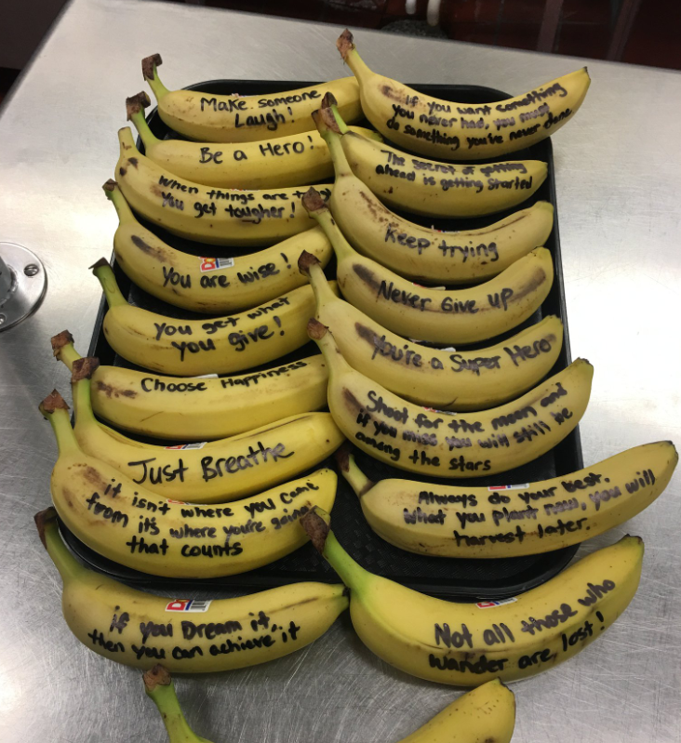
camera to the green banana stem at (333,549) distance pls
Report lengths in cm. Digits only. 49.7
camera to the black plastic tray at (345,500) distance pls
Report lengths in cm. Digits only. 55.2
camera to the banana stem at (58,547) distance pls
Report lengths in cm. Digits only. 51.8
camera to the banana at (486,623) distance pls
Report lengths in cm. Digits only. 48.9
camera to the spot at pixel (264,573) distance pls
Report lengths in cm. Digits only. 52.4
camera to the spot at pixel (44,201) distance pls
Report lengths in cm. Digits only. 71.3
